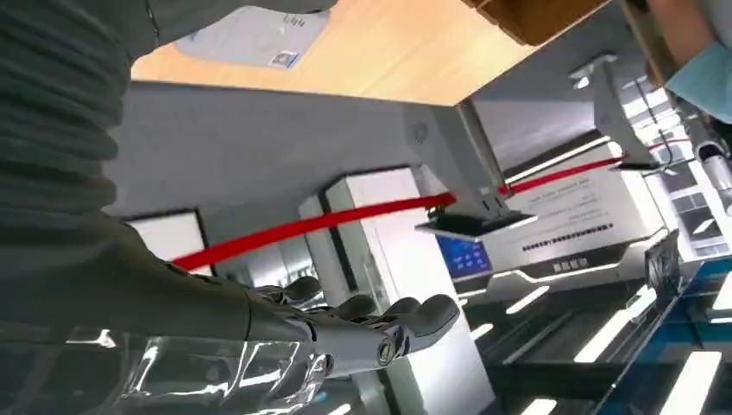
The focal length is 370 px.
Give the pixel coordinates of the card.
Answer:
(251, 35)

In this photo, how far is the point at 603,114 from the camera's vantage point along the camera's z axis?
92.88 inches

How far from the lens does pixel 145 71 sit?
33.5cm

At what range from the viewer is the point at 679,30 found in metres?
0.735
